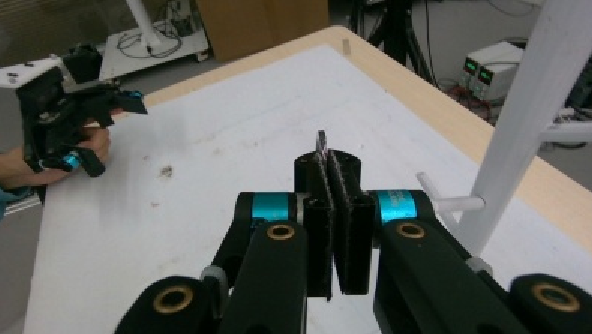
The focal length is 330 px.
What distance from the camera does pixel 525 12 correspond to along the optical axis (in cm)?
189.4

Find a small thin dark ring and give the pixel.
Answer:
(321,147)

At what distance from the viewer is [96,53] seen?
203.3cm

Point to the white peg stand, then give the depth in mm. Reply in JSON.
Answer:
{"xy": [525, 101], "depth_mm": 132}

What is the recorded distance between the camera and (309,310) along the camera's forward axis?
29.1 centimetres

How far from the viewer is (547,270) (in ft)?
0.931

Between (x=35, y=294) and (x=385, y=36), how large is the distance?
1483 millimetres

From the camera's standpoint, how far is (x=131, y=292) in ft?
1.077

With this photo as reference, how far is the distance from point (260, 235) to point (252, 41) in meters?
2.065

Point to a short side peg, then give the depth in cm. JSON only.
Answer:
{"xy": [453, 204], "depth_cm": 16.8}

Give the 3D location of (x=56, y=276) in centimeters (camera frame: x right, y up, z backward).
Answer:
(-26.8, -12.2, -35.6)

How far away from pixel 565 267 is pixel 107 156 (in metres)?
0.538

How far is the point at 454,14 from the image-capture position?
202.0cm

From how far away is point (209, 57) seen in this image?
2.024m

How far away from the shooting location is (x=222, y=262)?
0.074m

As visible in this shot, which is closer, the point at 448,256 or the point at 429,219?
the point at 448,256

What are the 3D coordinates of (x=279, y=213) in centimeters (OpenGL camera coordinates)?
(-0.5, -1.3, -8.9)

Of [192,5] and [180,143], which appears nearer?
[180,143]

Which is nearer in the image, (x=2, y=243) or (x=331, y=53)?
(x=331, y=53)

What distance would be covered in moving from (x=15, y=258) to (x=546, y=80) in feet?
5.283
